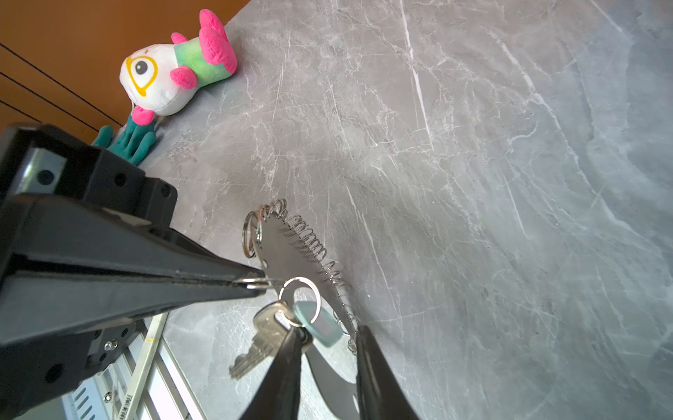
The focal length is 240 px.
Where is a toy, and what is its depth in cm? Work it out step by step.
Pixel: (164, 72)
Opposite edges: (130, 98), (226, 37)
Size in pixels = sqrt((226 - 130)**2 + (98 - 37)**2) = 114 px
Real size ~ 17.7 cm
Distance = focal length * real size / size in pixels = 240 * 17.7 / 114 = 37.3 cm
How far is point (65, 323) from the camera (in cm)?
7.6
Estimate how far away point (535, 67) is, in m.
0.299
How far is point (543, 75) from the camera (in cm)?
29.3
